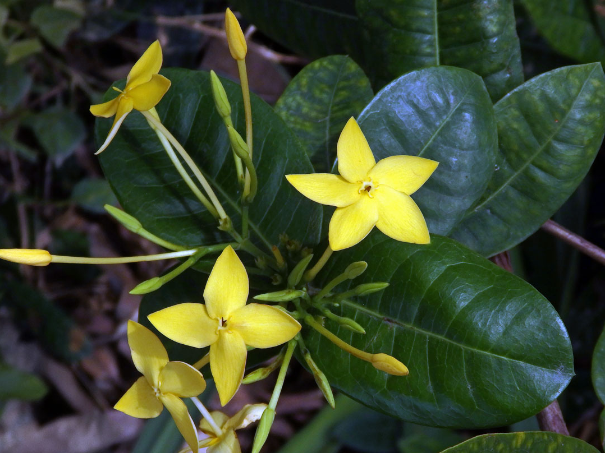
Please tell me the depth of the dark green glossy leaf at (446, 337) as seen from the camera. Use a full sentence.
Measured from the camera, the dark green glossy leaf at (446, 337) is 0.221 metres away.
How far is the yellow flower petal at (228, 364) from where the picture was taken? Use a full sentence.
By my estimate, the yellow flower petal at (228, 364) is 0.204 metres from the camera.
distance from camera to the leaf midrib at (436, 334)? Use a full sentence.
Looking through the camera, the leaf midrib at (436, 334) is about 0.223 metres away.
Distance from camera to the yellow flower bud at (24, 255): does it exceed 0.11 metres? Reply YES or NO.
YES.
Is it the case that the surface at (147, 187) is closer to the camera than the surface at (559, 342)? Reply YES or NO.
NO.
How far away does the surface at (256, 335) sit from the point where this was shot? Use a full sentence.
The surface at (256, 335) is at a depth of 0.205 metres.
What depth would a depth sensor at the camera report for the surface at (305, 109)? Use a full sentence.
From the viewpoint of this photo, the surface at (305, 109) is 0.276 metres away.
